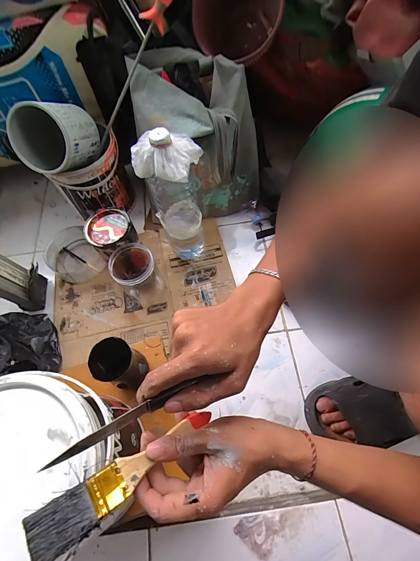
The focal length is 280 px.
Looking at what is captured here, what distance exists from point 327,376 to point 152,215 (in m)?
0.570

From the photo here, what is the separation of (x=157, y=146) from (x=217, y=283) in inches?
12.99

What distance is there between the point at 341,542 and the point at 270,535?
107 mm

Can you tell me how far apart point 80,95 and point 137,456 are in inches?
31.78

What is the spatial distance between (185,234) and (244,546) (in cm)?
53.8

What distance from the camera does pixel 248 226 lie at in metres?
0.742

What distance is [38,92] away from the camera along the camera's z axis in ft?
2.169

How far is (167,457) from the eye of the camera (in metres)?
0.252

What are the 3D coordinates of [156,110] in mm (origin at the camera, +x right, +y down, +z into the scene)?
(-110, -345, 575)

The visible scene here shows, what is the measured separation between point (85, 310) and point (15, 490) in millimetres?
449

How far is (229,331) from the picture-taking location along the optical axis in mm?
257

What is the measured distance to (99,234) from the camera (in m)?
0.594

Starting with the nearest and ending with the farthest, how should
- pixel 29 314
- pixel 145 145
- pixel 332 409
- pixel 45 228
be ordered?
pixel 145 145 < pixel 332 409 < pixel 29 314 < pixel 45 228

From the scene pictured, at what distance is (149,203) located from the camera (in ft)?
2.494

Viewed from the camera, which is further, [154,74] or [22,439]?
[154,74]

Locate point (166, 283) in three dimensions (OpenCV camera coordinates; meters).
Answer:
(-0.103, 0.006, 0.671)

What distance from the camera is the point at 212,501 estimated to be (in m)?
0.235

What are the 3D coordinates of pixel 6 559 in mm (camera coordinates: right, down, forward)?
(-158, 217, 220)

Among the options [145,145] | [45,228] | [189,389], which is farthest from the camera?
[45,228]

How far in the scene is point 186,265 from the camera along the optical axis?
692 mm

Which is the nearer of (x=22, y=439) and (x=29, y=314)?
(x=22, y=439)

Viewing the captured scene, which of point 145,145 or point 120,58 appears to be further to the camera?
point 120,58

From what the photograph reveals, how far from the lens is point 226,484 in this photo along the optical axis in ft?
0.788
